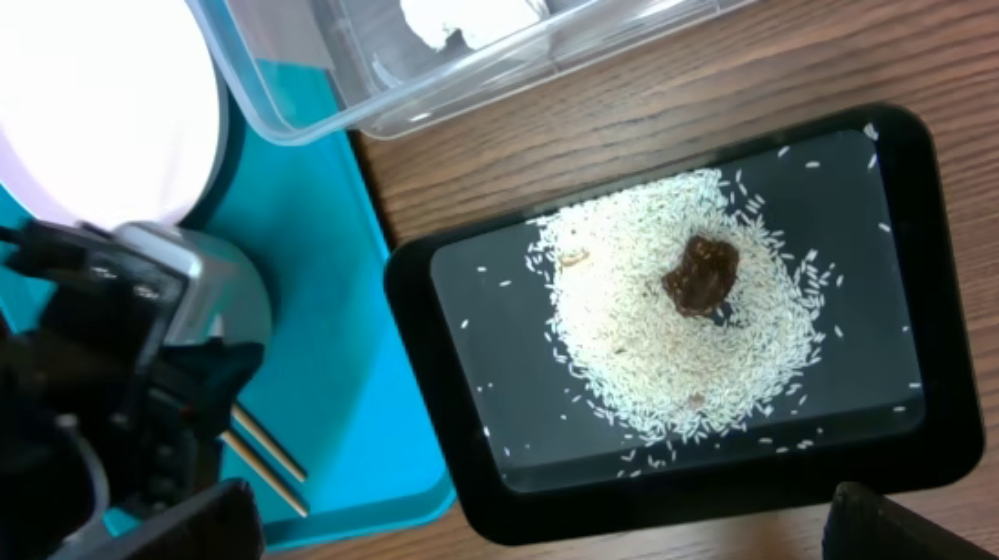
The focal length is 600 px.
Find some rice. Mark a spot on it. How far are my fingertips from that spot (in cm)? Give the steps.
Where the fingertips would meet: pixel (538, 514), depth ~ 9.5 cm
Rice: pixel (729, 365), depth ~ 32.8 cm
Forward = object depth - fingertip depth = 32.8 - 9.5 = 23.3 cm
Right of the fingertips ~ 10.5 cm
Down from the fingertips ~ 0.3 cm
Distance = sqrt(forward**2 + right**2 + down**2) = sqrt(23.3**2 + 10.5**2 + 0.3**2) = 25.6 cm
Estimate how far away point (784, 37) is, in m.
0.288
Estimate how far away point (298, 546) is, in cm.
41.8
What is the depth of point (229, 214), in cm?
37.5
